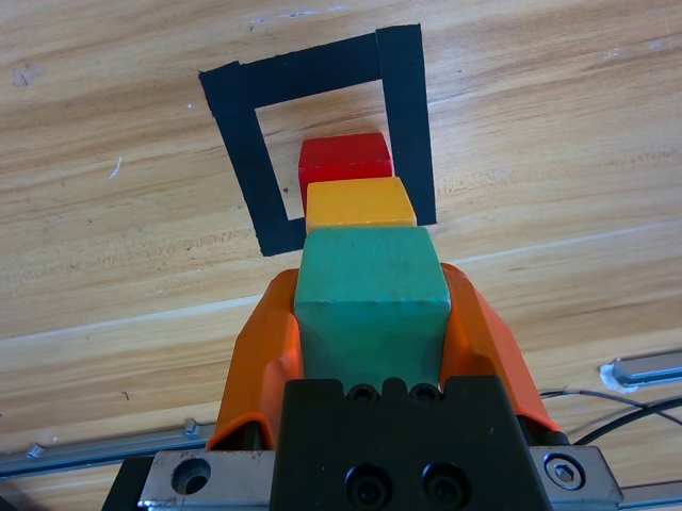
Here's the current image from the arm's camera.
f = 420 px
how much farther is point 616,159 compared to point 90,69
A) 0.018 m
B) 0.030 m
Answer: B) 0.030 m
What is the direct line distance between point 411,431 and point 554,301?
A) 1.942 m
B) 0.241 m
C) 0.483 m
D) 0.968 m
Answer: B) 0.241 m
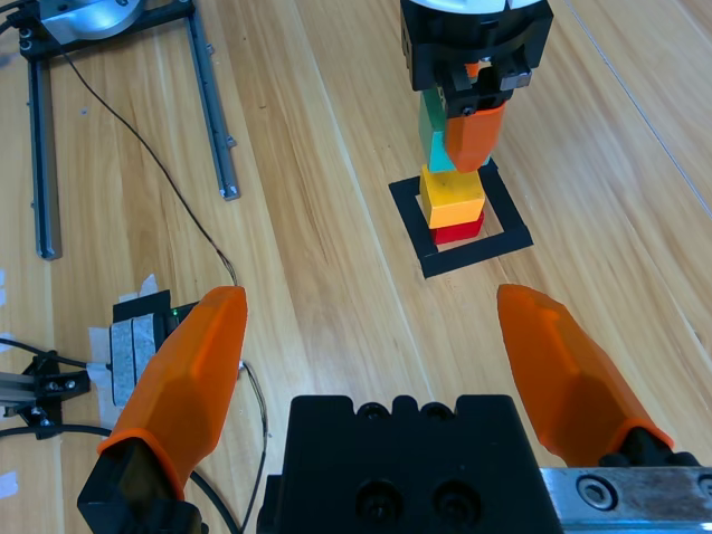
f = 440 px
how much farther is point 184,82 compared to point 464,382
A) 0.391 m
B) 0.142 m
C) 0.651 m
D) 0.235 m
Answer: B) 0.142 m
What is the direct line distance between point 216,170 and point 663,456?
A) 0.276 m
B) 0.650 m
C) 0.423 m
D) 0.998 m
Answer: C) 0.423 m
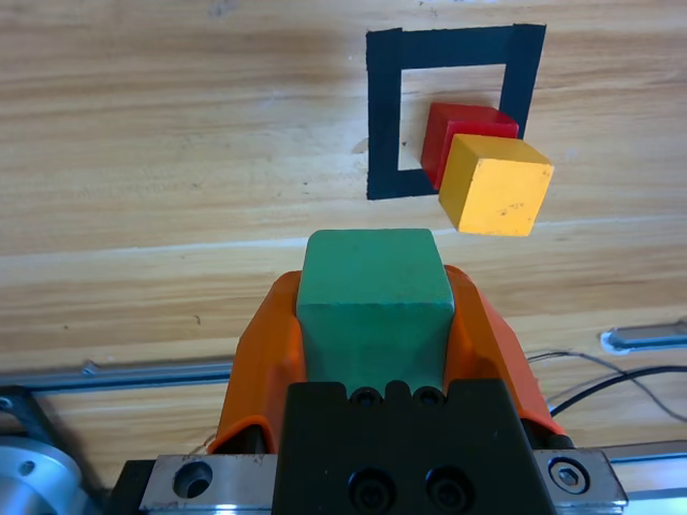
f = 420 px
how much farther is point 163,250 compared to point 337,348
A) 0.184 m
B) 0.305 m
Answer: A) 0.184 m
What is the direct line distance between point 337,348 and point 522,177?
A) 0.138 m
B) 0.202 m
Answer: A) 0.138 m
